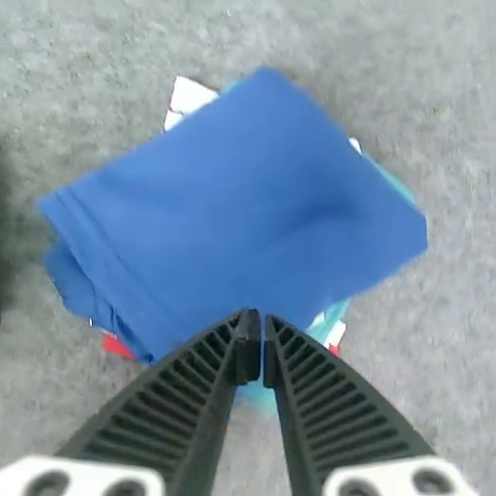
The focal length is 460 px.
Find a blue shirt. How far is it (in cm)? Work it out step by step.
Pixel: (241, 217)
Endpoints: (85, 317), (358, 152)
Span in the image = sqrt((358 - 85)**2 + (317 - 152)**2) = 319 px
Actual span ~ 17.0 cm
Distance = focal length * actual span / span in the image = 460 * 17.0 / 319 = 24.5 cm
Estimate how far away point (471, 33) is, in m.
0.393
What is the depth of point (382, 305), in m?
0.350
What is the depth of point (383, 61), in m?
0.367
